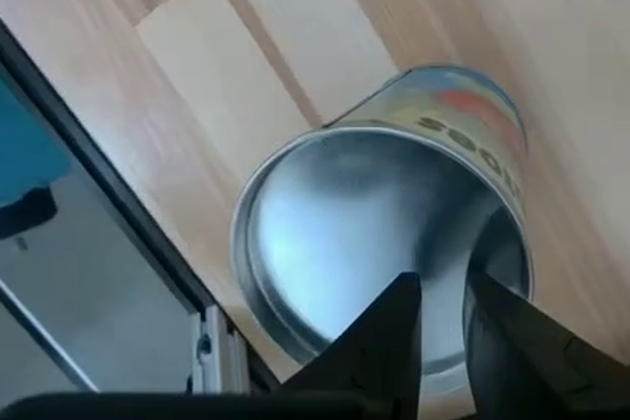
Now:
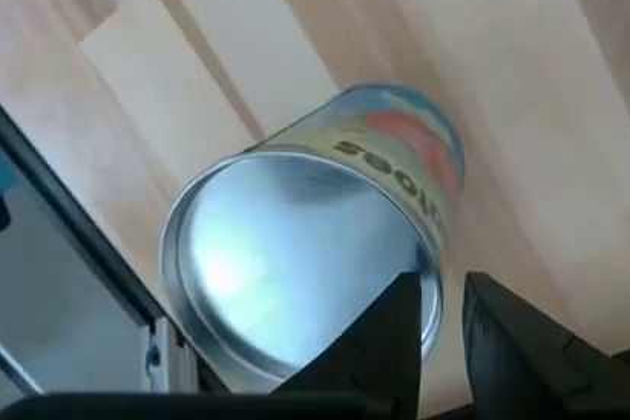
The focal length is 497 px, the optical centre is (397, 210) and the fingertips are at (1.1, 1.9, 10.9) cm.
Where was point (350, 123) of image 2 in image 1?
[421, 101]
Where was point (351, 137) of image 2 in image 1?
[429, 113]
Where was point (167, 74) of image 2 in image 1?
[223, 59]
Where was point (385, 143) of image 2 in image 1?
[463, 120]
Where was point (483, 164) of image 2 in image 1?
[548, 152]
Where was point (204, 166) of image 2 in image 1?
[276, 146]
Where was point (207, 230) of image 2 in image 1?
[278, 213]
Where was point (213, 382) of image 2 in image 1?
[262, 371]
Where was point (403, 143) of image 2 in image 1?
[480, 121]
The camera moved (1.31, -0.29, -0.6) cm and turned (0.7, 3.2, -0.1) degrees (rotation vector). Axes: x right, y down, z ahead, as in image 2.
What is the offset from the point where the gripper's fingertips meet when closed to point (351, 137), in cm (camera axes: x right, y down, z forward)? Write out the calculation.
In image 1: (429, 113)
Lens distortion: small
Without the rotation = (429, 113) rotated by (-0.7, -3.2, 0.1) degrees = (401, 120)
Shift in x = 401 - 351 = 50 px
Pixels from centre = 401 - 397 = 4 px
Depth = (focal length × move right - pixels from centre × move ahead) / shift = (497 × 1.31 - 4 × (-0.6)) / 50 = (651.07 - (-2.4)) / 50 = 653.47 / 50 = 13.1 cm
Right of the camera = (x - centre x) × depth / focal length = (351 - 397) × 13.1 / 497 = -1.2 cm
Down from the camera = (y - centre y) × depth / focal length = (137 - 210) × 13.1 / 497 = -1.9 cm
From the fingertips = (right, down, depth) - fingertips = (-1.2, -1.9, 13.1) - (1.1, 1.9, 10.9) = (-2.3, -3.8, 2.2) cm
Between the fingers? no
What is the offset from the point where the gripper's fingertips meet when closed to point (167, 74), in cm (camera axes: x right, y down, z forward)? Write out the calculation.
In image 1: (223, 59)
Lens distortion: small
Without the rotation = (223, 59) rotated by (-0.7, -3.2, 0.1) degrees = (192, 62)
Shift in x = 192 - 167 = 25 px
Pixels from centre = 192 - 397 = -205 px
Depth = (focal length × move right - pixels from centre × move ahead) / shift = (497 × 1.31 - (-205) × (-0.6)) / 25 = (651.07 - 123) / 25 = 528.07 / 25 = 21.1 cm
Right of the camera = (x - centre x) × depth / focal length = (167 - 397) × 21.1 / 497 = -9.8 cm
Down from the camera = (y - centre y) × depth / focal length = (74 - 210) × 21.1 / 497 = -5.8 cm
From the fingertips = (right, down, depth) - fingertips = (-9.8, -5.8, 21.1) - (1.1, 1.9, 10.9) = (-10.9, -7.7, 10.2) cm
Between the fingers? no
